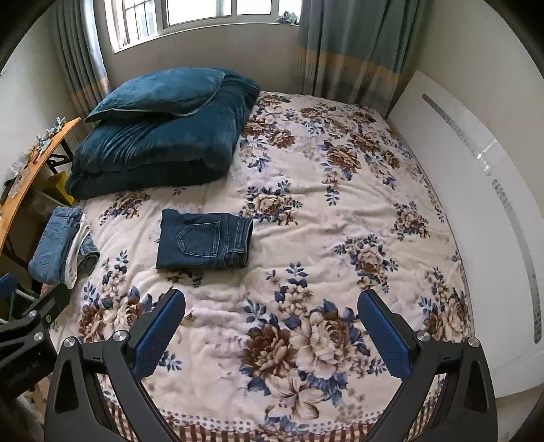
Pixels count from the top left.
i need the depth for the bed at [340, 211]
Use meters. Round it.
0.69 m
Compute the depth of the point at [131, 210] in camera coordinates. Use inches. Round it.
25 in
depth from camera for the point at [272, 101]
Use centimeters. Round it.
103 cm
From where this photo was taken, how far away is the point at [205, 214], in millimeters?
593 mm
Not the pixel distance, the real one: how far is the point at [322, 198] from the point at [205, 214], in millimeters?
396 mm
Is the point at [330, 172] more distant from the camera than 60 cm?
yes
